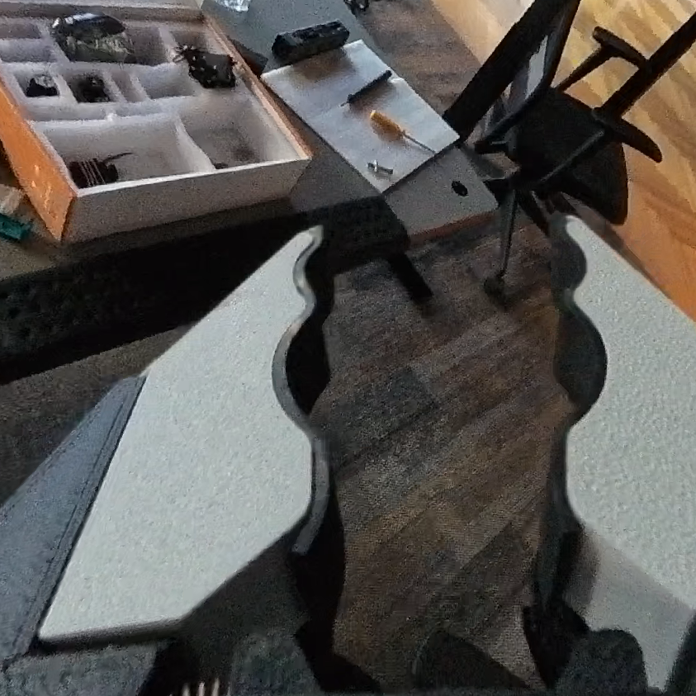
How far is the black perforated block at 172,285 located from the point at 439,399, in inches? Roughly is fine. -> 47 inches
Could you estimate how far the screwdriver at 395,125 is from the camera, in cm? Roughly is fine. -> 118 centimetres
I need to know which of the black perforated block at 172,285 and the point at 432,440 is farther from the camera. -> the point at 432,440
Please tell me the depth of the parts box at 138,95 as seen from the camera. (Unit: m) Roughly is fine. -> 0.88 metres
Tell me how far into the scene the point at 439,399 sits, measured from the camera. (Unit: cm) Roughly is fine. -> 188 centimetres
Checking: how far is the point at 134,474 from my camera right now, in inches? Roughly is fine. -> 3 inches
